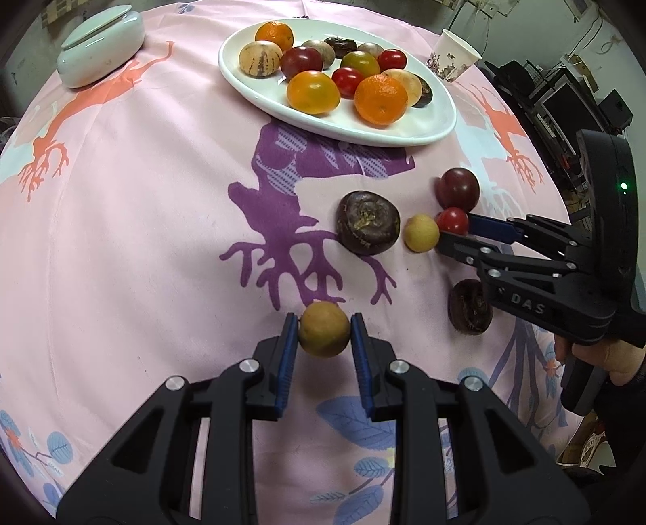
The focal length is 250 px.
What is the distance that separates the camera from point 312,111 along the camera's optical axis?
0.171 meters

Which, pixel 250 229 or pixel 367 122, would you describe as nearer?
pixel 250 229

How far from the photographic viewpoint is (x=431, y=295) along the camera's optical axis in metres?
0.170

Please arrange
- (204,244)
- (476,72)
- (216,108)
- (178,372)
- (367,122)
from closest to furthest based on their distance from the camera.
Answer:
(178,372) → (204,244) → (216,108) → (367,122) → (476,72)

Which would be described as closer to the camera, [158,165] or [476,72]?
[158,165]

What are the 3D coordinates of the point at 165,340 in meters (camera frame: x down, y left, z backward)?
(0.048, 0.091, -0.117)

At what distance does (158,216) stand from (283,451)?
168 mm

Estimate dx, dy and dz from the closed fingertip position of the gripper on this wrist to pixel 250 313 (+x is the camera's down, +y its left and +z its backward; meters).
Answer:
(-0.002, 0.041, -0.006)

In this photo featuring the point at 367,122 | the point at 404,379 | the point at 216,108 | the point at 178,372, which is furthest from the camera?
the point at 367,122

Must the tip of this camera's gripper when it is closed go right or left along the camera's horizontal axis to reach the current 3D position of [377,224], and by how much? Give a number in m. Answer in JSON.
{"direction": "right", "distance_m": 0.034}

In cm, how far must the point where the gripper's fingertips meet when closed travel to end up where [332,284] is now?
3.0

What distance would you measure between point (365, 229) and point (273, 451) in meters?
0.148

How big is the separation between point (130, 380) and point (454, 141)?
0.367m

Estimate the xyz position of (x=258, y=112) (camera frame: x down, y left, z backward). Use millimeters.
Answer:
(-118, 53, -175)

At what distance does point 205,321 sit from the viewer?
0.128m

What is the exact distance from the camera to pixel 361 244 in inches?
5.93

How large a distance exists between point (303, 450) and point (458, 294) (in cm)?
14.9

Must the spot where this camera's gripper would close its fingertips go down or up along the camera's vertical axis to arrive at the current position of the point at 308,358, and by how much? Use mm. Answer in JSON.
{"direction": "down", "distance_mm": 24}

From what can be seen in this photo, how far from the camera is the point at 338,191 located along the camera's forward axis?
0.570 feet

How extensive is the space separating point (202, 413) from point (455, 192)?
0.213 meters

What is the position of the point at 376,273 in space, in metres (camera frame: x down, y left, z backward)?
(0.011, -0.036, -0.163)

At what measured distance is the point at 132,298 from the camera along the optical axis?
4.62 inches

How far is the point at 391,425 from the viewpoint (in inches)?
5.27

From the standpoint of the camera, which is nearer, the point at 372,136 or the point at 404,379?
the point at 404,379

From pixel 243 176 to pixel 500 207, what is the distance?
0.263m

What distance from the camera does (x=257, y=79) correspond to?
0.187m

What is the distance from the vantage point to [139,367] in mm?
107
